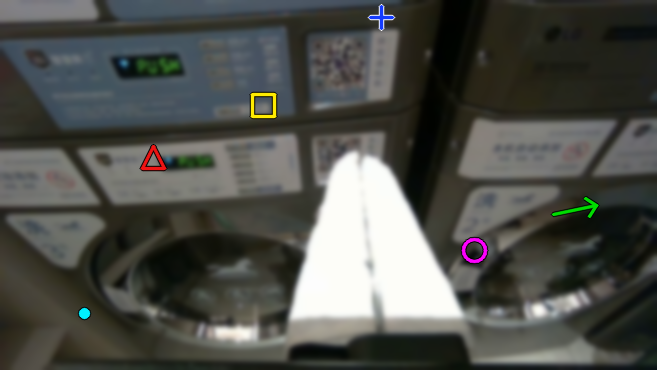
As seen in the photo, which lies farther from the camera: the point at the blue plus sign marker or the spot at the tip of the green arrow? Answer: The spot at the tip of the green arrow.
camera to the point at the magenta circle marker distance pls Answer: 27.3in.
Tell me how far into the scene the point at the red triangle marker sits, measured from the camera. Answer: 17.7in.
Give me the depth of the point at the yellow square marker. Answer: 16.0in.
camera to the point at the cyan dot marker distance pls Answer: 31.5in.
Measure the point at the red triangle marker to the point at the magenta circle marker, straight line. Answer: 24.0in.
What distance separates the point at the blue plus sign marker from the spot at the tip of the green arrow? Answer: 21.8in.
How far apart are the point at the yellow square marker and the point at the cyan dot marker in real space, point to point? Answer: 29.8in.
